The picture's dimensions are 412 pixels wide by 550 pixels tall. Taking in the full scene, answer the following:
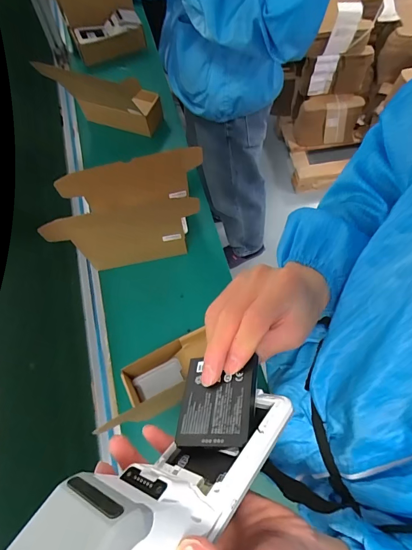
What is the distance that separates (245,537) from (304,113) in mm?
1904

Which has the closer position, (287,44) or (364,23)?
(287,44)

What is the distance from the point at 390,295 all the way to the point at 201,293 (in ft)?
1.776

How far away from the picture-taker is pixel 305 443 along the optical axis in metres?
0.429

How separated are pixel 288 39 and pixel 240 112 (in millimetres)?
264

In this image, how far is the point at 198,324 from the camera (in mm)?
784

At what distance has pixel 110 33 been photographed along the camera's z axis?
3.953 ft

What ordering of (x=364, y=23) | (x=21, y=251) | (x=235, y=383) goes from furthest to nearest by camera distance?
(x=364, y=23)
(x=21, y=251)
(x=235, y=383)

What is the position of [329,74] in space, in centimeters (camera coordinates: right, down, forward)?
(61.6, -99.7, 175.7)

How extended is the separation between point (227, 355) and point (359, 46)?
184.5cm

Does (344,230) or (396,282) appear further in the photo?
(344,230)

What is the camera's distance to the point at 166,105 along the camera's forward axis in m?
1.053

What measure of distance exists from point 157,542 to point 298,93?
2100mm

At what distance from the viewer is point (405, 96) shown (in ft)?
1.136

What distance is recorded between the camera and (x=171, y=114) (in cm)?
105.7

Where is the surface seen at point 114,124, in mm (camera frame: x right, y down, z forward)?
(-271, -444, 1045)

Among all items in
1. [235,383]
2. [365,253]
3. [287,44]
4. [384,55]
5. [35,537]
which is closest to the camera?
[35,537]

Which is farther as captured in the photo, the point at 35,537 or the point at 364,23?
the point at 364,23

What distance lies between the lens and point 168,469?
0.261m

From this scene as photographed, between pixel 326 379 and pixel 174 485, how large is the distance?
0.222 metres

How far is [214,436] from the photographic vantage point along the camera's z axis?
0.857ft

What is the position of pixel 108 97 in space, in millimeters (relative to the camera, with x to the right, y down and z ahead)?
(-261, -473, 939)

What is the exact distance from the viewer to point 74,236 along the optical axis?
675mm
